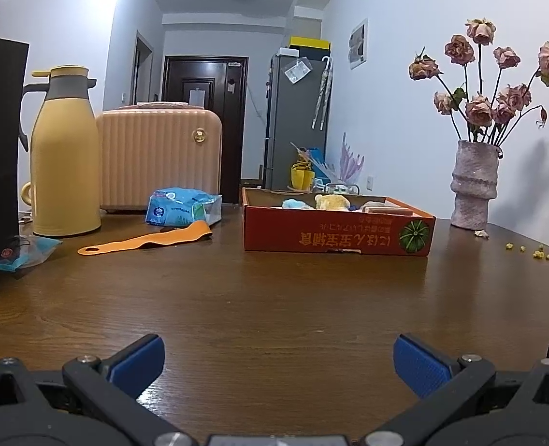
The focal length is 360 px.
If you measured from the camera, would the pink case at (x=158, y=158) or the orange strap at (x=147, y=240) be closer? orange strap
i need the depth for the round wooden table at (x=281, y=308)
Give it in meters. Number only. 0.37
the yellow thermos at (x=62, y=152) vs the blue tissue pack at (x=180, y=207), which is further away blue tissue pack
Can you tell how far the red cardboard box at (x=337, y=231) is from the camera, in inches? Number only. 22
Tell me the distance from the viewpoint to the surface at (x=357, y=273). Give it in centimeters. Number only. 49
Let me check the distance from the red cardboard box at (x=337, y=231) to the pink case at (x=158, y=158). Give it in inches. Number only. 17
